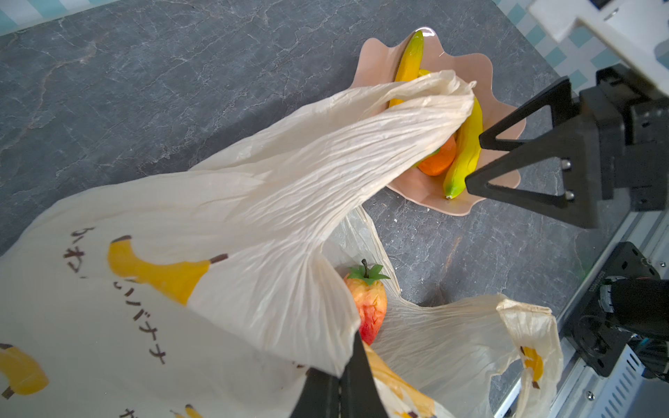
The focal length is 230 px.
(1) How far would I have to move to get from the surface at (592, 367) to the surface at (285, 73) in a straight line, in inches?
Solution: 22.3
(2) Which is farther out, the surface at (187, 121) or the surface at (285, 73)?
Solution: surface at (285, 73)
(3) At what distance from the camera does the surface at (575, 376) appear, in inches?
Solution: 12.0
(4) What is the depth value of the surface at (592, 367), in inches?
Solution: 12.1
